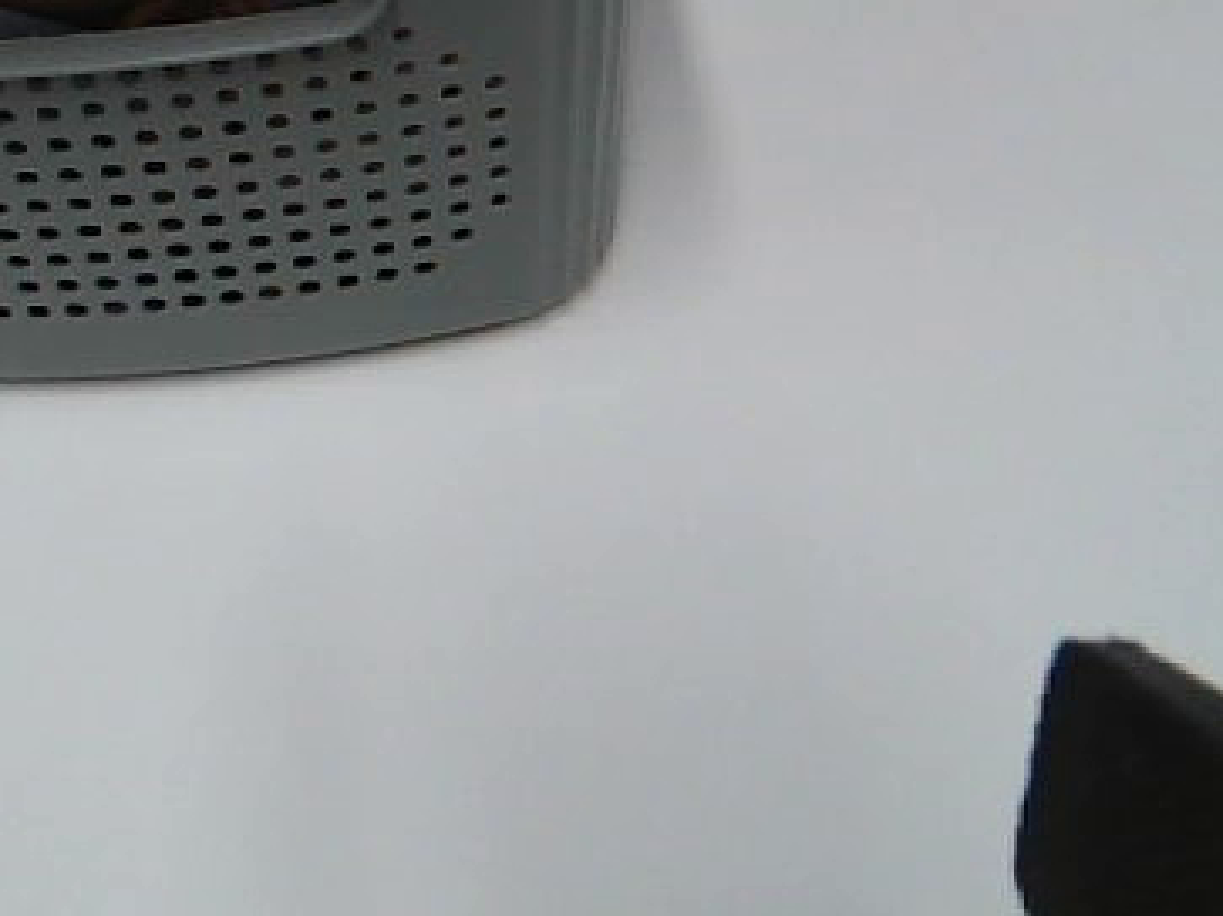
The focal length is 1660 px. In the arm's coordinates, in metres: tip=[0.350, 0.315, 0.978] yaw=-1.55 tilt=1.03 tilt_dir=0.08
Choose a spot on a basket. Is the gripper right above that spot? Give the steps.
Basket: pixel (213, 170)
Going straight down, the gripper lands: below the picture
Gap right in the picture ≈ -0.049 m
Gap up in the picture ≈ 0.222 m
Picture right, in the arm's axes = (cos(yaw), sin(yaw)) = (cos(-1.55), sin(-1.55)) = (0.021, -1.000)
Picture up, in the arm's axes = (-sin(yaw), cos(yaw)) = (1.000, 0.021)
Move = gap right * picture right + gap up * picture up = -0.049 * (0.021, -1.000) + 0.222 * (1.000, 0.021) = (0.221, 0.054) m
Target = tip + move = (0.350, 0.315) + (0.221, 0.054) = (0.571, 0.369) m
Distance to move = sqrt(0.221^2 + 0.054^2) = 0.228 m
Lined up (within 0.02 m)? 0.228 >= 0.02, so no
